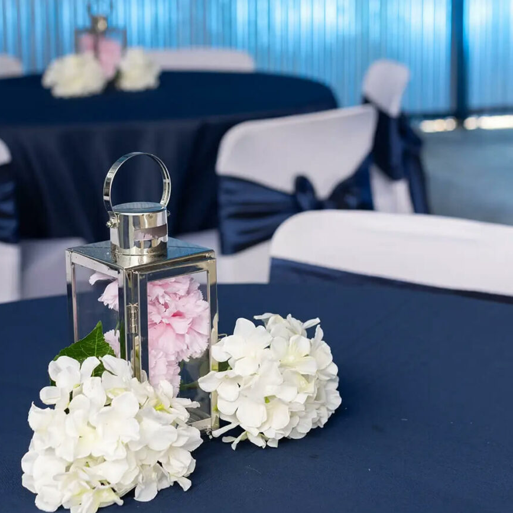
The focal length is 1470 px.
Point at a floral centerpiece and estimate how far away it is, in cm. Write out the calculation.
Position in the image: (150, 416)
Endpoints: (22, 460), (327, 346)
Span in pixels = sqrt((327 - 22)^2 + (460 - 346)^2) = 326 px
Actual span: about 30.9 cm
Distance = focal length * actual span / span in pixels = 1470 * 30.9 / 326 = 139.3 cm
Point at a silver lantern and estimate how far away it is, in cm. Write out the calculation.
Position in the image: (148, 295)
Endpoints: (107, 176), (208, 430)
Span in pixels = sqrt((208 - 107)^2 + (430 - 176)^2) = 273 px
Actual span: about 27.5 cm
Distance = focal length * actual span / span in pixels = 1470 * 27.5 / 273 = 148.1 cm
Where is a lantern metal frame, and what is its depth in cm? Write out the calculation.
Position in the image: (138, 295)
Endpoints: (94, 243), (218, 424)
Span in pixels = sqrt((218 - 94)^2 + (424 - 243)^2) = 219 px
Actual span: about 21.7 cm
Distance = focal length * actual span / span in pixels = 1470 * 21.7 / 219 = 145.7 cm
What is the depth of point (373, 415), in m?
1.55
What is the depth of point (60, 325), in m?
1.87
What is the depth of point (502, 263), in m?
2.07
